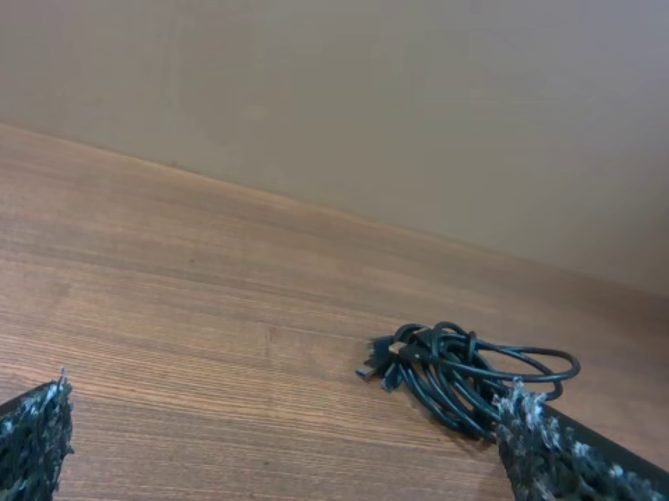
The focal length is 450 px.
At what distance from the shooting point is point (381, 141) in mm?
612

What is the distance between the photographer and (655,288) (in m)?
0.831

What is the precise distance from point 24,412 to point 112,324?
26.6 centimetres

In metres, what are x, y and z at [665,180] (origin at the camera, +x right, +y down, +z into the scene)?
(0.488, -0.104, 0.713)

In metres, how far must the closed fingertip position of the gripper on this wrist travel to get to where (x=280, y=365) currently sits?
0.261

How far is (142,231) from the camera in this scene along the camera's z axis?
430 millimetres

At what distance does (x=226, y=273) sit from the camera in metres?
0.423

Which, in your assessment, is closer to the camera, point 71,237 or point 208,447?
point 208,447

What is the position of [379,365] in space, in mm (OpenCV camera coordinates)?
(37, 96, 381)

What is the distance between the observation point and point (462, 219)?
0.696 metres

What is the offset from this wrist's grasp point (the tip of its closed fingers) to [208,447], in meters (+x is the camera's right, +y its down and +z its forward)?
(-0.066, 0.085, 0.172)

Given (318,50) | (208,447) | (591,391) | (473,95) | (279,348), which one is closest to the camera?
(208,447)

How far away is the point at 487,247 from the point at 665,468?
370 millimetres

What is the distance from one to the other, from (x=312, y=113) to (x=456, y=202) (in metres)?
0.251

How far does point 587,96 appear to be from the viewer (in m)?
0.624

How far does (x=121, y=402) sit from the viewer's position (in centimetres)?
26.7

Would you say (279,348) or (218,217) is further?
(218,217)

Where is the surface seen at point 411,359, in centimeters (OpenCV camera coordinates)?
(6.0, 8.7, 36.5)

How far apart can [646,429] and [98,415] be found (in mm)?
490

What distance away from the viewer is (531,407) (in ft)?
0.297

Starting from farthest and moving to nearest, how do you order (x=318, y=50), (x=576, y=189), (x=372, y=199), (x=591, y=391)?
(x=576, y=189)
(x=372, y=199)
(x=318, y=50)
(x=591, y=391)

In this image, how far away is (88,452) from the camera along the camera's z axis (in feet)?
0.770

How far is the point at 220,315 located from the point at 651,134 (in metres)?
0.650

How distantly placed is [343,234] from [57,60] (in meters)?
0.400

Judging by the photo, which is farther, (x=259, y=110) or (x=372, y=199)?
(x=372, y=199)

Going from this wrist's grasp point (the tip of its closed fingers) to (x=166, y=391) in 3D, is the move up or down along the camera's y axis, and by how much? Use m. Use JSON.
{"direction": "down", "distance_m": 0.059}

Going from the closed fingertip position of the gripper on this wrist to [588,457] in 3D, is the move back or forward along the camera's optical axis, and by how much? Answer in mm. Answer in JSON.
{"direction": "back", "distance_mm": 21}
